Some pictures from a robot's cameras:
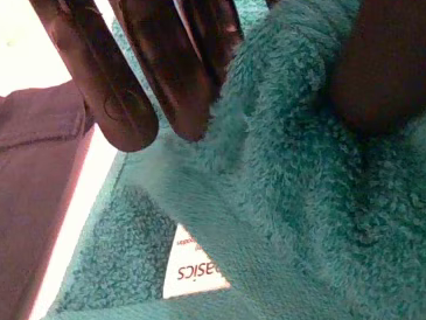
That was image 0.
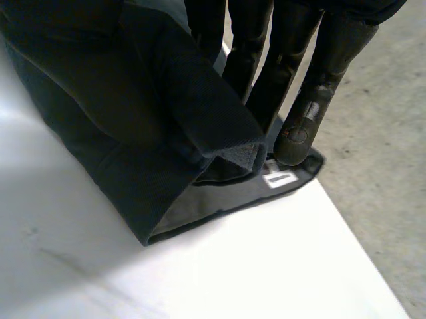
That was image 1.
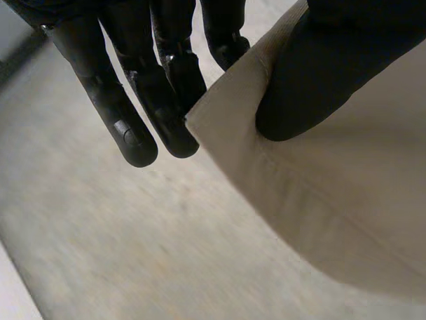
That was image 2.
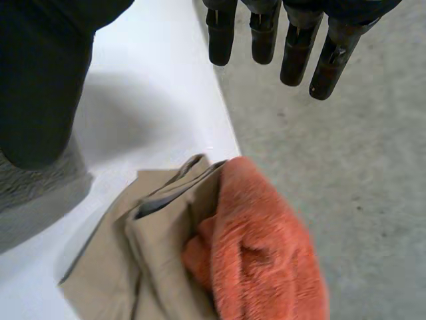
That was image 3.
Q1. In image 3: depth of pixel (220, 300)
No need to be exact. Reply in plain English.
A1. Pixel (220, 300) sits 0.14 metres from the camera.

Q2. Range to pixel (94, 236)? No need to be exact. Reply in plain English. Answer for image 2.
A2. The photo places pixel (94, 236) at a depth of 0.65 metres.

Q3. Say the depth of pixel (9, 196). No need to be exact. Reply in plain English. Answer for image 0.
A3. The estimated depth of pixel (9, 196) from the camera is 0.20 metres.

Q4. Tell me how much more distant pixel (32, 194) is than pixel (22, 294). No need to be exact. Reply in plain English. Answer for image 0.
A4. Along the viewing axis, pixel (32, 194) lies beyond pixel (22, 294) by 0.03 metres.

